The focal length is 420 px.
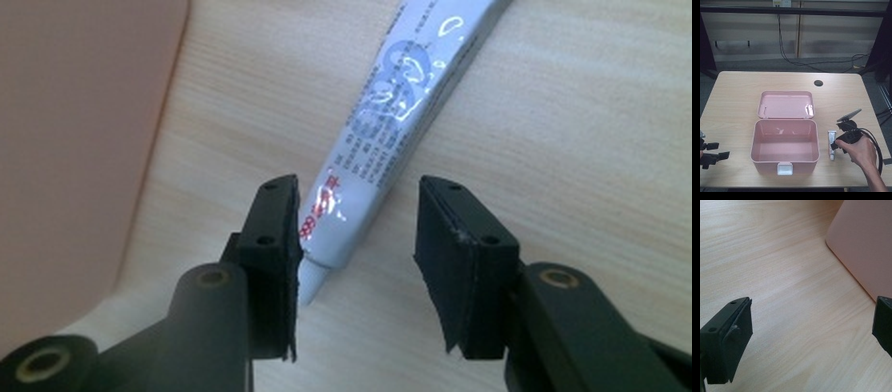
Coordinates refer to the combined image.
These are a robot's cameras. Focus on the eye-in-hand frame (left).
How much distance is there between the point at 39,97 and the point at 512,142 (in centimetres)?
13.7

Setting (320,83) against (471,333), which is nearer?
(471,333)

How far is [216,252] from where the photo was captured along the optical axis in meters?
0.159

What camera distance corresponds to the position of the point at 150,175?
6.30 inches

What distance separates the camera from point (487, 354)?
7.8 centimetres

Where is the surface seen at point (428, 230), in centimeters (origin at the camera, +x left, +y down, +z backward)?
(-1.8, 0.8, -9.4)

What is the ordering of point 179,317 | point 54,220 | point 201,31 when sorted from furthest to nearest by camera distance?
point 201,31, point 54,220, point 179,317

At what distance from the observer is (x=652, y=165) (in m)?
0.127

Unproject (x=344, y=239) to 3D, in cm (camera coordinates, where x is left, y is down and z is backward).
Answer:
(0.1, 1.4, -13.8)

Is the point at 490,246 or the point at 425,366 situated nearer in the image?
the point at 490,246

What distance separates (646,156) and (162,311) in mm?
178

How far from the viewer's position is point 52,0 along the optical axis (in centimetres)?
9.9

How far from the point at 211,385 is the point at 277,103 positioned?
0.113 m

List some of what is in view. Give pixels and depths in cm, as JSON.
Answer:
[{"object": "tube", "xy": [406, 89], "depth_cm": 12.5}]

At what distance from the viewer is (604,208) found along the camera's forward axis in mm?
131

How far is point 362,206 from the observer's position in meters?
0.135

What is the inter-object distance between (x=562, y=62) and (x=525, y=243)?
0.185 feet

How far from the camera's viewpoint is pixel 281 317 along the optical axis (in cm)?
7.6
